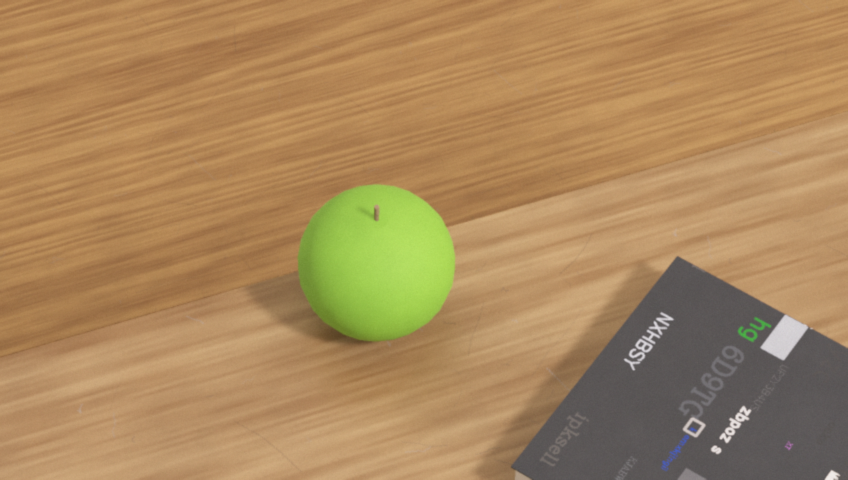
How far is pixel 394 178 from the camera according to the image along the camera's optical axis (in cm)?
275.8

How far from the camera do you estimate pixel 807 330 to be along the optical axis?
1502 millimetres

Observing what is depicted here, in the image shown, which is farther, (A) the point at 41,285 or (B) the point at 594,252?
(A) the point at 41,285

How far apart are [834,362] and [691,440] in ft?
0.284

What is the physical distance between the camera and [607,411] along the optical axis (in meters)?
1.472

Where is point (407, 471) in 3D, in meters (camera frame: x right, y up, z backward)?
(-0.008, -0.113, -1.482)

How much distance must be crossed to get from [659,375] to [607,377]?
2.6 cm

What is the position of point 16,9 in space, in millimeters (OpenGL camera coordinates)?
(-387, 219, -2872)

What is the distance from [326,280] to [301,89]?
1348mm

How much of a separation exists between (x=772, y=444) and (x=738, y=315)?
77 mm

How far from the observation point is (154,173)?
9.046ft

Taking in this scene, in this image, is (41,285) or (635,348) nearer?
(635,348)

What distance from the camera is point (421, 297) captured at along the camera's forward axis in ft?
4.873

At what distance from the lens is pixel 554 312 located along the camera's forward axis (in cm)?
154.0

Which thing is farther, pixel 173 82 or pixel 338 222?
pixel 173 82

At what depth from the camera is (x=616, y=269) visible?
1.557 metres

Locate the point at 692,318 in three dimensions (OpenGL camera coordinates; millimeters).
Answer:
(134, -39, -1506)

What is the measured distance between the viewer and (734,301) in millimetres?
1512

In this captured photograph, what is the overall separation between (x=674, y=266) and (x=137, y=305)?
1.206 metres

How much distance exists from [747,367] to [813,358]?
0.110 ft

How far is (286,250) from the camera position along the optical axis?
2.708 metres
